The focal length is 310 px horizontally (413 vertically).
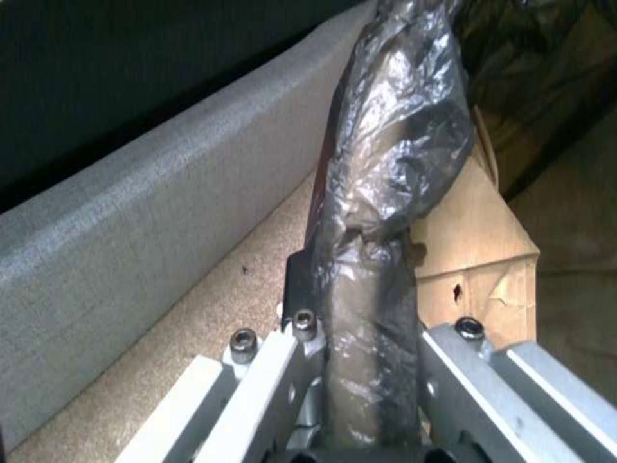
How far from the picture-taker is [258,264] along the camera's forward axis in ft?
1.53

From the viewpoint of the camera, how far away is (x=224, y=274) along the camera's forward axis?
44.6 cm

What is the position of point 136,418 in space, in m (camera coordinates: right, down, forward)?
(-0.188, 0.150, 0.342)

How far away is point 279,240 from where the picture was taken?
49.3cm

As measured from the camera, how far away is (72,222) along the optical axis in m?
0.26

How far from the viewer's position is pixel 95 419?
335mm

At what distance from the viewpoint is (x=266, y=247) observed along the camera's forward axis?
482 mm

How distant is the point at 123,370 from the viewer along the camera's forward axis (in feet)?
1.19

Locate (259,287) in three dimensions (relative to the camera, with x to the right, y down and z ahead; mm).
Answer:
(-69, 56, 446)

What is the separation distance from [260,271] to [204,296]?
0.267ft

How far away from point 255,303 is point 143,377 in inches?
5.78

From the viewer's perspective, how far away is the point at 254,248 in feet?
1.56

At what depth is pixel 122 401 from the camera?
13.68 inches

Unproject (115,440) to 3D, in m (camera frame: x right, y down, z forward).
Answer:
(-0.203, 0.162, 0.329)
